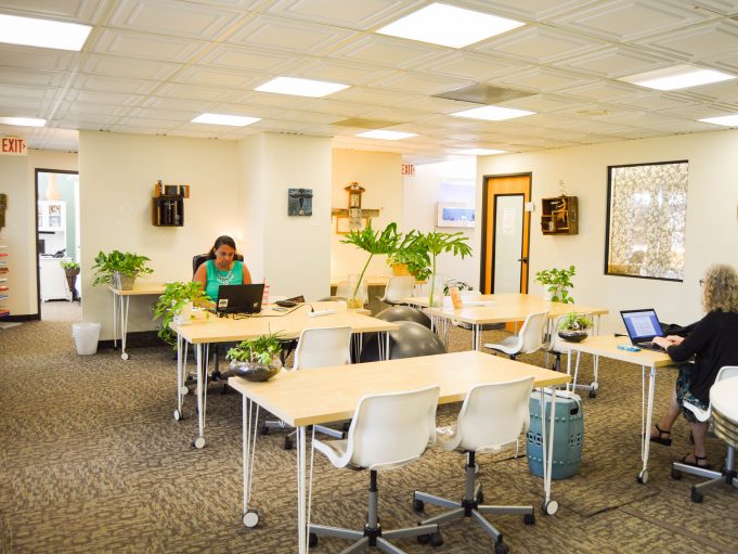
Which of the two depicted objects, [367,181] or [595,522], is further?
[367,181]

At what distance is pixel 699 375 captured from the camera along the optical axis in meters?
4.02

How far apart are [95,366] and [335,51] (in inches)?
183

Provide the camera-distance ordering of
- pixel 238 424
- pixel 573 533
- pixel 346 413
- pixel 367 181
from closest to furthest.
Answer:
pixel 346 413
pixel 573 533
pixel 238 424
pixel 367 181

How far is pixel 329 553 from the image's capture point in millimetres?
3124

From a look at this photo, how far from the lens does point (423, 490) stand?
3.88 meters

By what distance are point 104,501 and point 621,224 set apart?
7066 millimetres

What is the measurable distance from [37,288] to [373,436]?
9.47 m

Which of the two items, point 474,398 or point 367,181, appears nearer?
point 474,398

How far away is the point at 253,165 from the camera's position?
848 cm

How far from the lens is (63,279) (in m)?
12.9

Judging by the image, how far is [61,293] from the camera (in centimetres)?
1298

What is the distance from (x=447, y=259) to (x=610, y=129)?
20.7ft

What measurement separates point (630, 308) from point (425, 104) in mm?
4041

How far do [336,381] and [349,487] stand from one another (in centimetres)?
90

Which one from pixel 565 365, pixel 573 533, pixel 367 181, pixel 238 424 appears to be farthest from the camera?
pixel 367 181

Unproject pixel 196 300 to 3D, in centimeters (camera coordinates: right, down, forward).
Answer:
(-135, 19, 520)

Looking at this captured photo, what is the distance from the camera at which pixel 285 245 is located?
8.44 metres

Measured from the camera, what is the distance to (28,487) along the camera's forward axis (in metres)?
3.88

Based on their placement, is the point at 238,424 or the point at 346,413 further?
the point at 238,424

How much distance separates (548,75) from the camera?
16.0 feet

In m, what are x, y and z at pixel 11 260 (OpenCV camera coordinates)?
(-5.49, -0.25, 10.24)

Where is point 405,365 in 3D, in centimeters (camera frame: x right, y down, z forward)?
(21, 51, 381)
